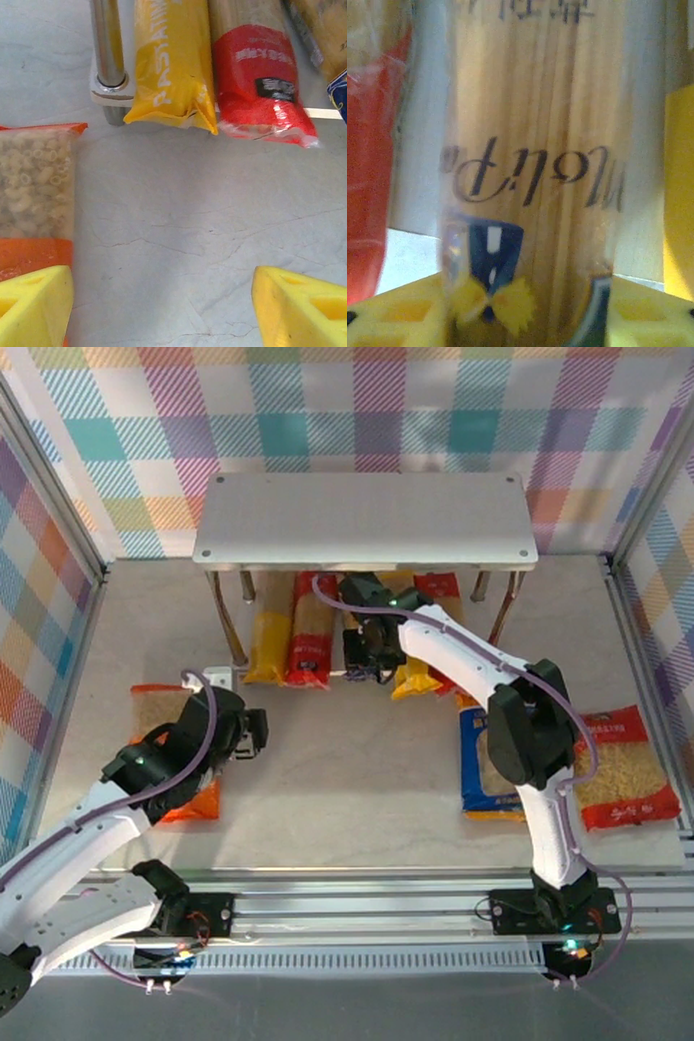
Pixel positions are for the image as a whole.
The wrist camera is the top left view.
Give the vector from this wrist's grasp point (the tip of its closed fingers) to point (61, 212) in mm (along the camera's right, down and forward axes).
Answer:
(-94, -2, 149)

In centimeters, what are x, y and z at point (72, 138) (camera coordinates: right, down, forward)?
(-9.7, -3.3, 27.0)

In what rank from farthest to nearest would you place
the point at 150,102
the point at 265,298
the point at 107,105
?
the point at 107,105
the point at 150,102
the point at 265,298

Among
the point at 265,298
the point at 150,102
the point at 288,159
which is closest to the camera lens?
the point at 265,298

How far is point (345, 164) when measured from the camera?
0.335 meters

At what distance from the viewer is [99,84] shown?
0.251 metres

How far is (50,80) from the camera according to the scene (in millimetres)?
329

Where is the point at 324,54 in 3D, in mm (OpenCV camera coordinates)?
(142, -113, 273)

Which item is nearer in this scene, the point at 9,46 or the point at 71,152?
the point at 71,152

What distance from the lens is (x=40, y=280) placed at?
7.7 cm

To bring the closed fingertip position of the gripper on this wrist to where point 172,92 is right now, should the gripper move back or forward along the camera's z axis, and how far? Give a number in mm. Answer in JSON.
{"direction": "forward", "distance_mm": 119}

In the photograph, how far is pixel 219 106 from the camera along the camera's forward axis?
245 mm

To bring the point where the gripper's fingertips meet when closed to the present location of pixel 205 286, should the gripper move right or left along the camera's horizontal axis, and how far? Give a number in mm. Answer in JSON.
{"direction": "right", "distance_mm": 33}

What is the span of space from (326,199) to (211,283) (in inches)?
6.24

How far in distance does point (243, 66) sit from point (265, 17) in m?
0.070

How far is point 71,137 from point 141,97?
90 mm

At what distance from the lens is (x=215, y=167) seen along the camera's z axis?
0.311 metres

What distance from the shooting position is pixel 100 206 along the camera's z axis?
278 millimetres

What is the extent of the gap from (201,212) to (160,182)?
5.1 cm

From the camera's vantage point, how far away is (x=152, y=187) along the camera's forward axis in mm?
293

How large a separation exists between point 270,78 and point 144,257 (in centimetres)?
19.1

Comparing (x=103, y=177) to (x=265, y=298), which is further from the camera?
(x=103, y=177)

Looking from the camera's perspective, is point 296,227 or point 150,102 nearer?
point 150,102

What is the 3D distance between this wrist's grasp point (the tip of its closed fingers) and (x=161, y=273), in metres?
0.178

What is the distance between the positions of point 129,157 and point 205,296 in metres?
0.156

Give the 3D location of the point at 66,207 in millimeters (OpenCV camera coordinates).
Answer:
(-94, 30, 247)

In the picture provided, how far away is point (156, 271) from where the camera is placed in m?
0.261
